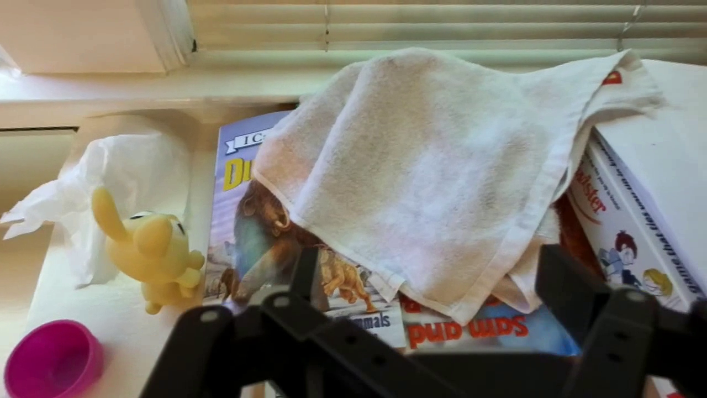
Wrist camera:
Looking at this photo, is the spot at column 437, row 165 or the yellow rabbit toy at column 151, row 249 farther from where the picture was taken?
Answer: The spot at column 437, row 165
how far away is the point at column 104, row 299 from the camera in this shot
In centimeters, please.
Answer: 34.7cm
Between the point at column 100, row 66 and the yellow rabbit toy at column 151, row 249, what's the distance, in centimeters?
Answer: 22.3cm
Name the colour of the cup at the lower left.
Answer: Bright pink
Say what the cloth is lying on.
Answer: On top of books
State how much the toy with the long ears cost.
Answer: The photo can't show what the toy cost, so I can't tell.
